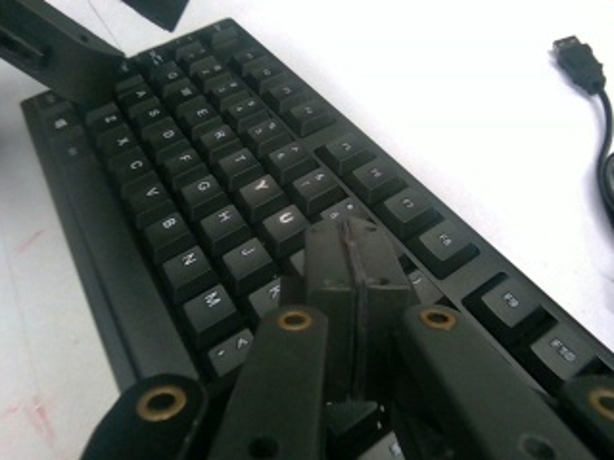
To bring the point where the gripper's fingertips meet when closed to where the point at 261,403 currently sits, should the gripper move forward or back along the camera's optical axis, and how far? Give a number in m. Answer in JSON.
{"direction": "back", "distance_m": 0.059}

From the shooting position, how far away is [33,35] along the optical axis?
0.148 meters

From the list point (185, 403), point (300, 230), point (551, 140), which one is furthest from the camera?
point (551, 140)

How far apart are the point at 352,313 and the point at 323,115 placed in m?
0.127

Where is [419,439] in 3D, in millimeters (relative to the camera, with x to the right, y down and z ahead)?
(18, 33, 66)

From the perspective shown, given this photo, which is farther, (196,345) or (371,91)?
(371,91)

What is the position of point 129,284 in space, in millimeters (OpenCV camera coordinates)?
(-61, 19, 143)

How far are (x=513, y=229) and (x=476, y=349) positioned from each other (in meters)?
0.128

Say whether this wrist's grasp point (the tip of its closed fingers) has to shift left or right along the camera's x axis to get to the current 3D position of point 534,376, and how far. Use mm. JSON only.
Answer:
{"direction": "right", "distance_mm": 58}

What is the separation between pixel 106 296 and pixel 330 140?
0.107 metres

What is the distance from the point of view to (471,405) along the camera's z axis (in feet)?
0.169

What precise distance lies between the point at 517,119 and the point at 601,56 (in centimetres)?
8.3

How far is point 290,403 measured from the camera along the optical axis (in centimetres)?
5.3

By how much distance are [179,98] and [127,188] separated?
0.187 feet

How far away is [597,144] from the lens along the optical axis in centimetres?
20.0

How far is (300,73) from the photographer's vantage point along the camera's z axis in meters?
0.239

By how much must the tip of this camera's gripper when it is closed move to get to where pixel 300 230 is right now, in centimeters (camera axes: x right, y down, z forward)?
(-1.0, -0.6, 3.7)

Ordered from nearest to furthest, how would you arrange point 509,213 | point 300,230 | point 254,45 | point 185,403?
1. point 185,403
2. point 300,230
3. point 509,213
4. point 254,45

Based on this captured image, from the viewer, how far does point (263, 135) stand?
7.07 inches

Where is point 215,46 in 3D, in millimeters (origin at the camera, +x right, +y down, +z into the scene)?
(-50, -101, 228)

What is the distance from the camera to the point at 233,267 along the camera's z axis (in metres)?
0.142

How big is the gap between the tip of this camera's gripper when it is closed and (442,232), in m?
0.051

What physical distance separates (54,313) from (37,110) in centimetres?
11.1

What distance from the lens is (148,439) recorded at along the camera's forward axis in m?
0.050

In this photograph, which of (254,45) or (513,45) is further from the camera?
(513,45)

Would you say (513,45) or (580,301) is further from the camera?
(513,45)

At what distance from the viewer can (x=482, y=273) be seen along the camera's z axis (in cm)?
13.8
